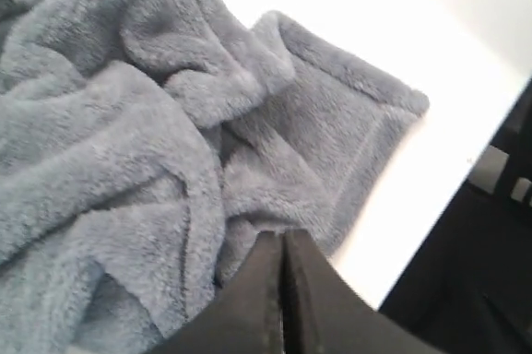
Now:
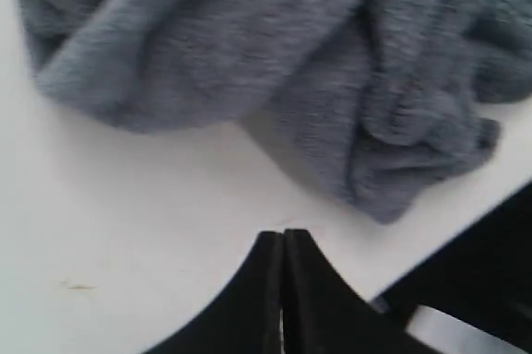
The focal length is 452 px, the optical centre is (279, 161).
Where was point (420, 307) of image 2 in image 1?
out of view
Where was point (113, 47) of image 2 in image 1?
out of view
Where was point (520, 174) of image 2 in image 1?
hidden
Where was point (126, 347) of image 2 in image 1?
out of view
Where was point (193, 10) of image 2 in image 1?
out of view
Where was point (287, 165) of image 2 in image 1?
out of view
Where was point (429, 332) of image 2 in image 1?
out of view
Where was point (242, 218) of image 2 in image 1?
out of view
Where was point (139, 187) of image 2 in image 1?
out of view
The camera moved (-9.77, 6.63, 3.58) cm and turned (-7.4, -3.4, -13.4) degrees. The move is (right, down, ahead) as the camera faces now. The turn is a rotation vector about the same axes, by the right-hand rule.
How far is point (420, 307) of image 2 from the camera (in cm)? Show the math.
In image 1: out of view, so can't triangulate
Depth by eye: about 37.3 cm
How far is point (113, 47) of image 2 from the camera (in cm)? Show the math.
In image 1: out of view, so can't triangulate
Depth by eye: about 18.0 cm
